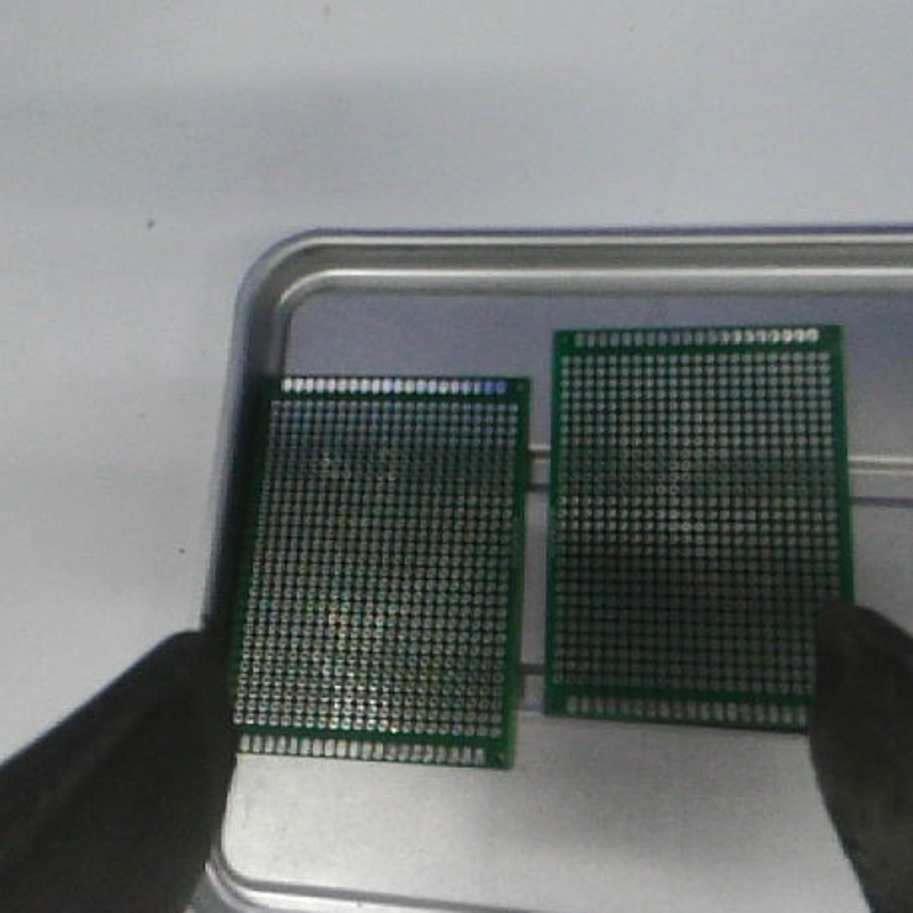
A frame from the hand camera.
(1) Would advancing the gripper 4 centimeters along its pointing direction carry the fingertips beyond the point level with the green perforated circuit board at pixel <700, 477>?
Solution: No
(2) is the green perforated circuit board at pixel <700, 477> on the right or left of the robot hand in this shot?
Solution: Right
